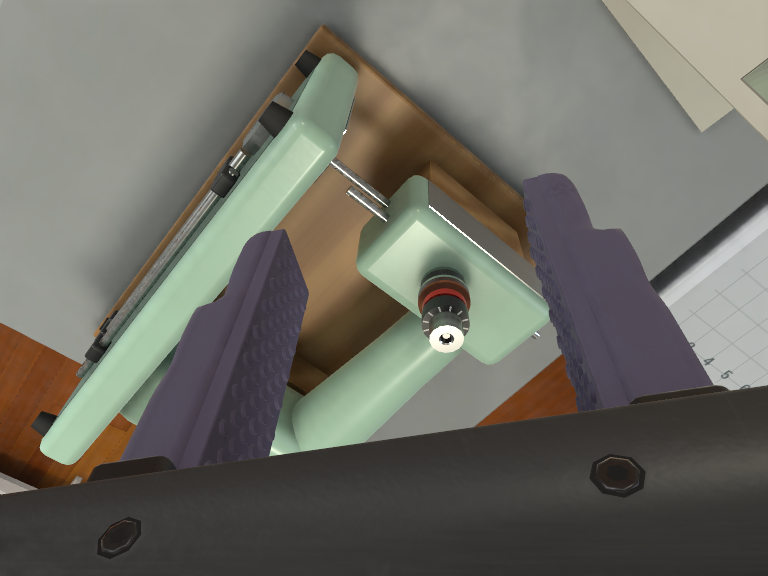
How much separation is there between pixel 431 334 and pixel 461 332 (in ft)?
0.05

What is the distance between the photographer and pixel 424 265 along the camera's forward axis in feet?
1.24

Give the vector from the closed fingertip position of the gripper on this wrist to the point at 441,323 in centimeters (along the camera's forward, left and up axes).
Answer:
(18.7, -2.5, -3.1)

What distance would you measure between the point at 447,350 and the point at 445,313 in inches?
0.81

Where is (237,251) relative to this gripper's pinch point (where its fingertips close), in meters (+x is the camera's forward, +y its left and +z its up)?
(0.178, 0.083, 0.008)

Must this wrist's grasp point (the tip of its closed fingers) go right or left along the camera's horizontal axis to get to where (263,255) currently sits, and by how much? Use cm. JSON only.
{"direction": "left", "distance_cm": 3.3}

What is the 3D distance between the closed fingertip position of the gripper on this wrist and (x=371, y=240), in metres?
0.23

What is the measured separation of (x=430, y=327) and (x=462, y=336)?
0.060 ft

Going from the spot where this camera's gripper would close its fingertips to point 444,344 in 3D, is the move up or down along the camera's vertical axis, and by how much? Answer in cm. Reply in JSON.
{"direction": "down", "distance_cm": 4.3}

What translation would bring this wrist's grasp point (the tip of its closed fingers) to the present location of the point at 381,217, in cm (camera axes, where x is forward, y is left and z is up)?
(22.9, 0.8, 3.1)

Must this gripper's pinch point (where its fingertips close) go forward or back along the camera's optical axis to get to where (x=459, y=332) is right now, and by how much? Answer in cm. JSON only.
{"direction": "forward", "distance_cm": 18.7}

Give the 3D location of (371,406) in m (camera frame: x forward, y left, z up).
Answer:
(0.448, 0.009, -0.085)

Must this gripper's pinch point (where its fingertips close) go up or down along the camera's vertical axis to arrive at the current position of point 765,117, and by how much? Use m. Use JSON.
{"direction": "up", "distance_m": 0.057}

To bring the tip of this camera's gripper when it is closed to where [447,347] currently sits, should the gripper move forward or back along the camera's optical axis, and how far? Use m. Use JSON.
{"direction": "forward", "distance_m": 0.192}

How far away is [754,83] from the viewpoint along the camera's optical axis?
25.7 cm

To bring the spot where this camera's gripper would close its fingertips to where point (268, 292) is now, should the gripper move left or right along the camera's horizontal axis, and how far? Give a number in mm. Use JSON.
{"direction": "left", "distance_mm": 30}

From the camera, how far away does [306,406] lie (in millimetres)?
476

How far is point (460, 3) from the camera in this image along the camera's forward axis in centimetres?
40.0

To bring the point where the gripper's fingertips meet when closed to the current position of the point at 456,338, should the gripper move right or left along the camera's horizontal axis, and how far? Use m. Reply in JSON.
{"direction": "right", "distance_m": 0.033}

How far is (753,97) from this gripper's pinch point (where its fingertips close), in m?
0.19
